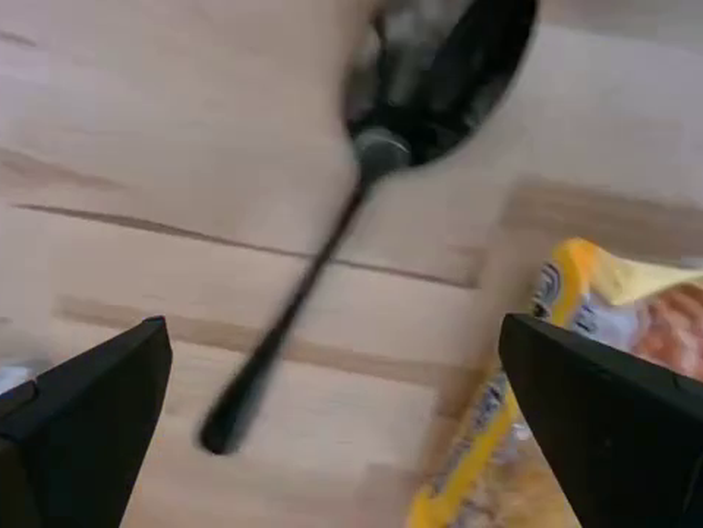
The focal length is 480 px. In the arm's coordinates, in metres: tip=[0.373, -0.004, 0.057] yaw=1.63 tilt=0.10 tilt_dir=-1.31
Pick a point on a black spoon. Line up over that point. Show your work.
Black spoon: pixel (341, 220)
Going straight down, the gripper lands at: (351, 246)
Error right in the picture ≈ -0.003 m
Error up in the picture ≈ 0.009 m
Picture right, in the arm's axes = (cos(yaw), sin(yaw)) = (cos(1.63), sin(1.63)) = (-0.059, 0.998)
Picture up, in the arm's axes = (-sin(yaw), cos(yaw)) = (-0.998, -0.059)
Move = error right × picture right + error up × picture up = -0.003 × (-0.059, 0.998) + 0.009 × (-0.998, -0.059) = (-0.009, -0.004) m
Target = tip + move = (0.373, -0.004) + (-0.009, -0.004) = (0.364, -0.008) m
Length of the move = √((-0.009)² + (-0.004)²) = 0.010 m
Lined up to begin with (within 0.02 m)? 0.010 < 0.02, so yes
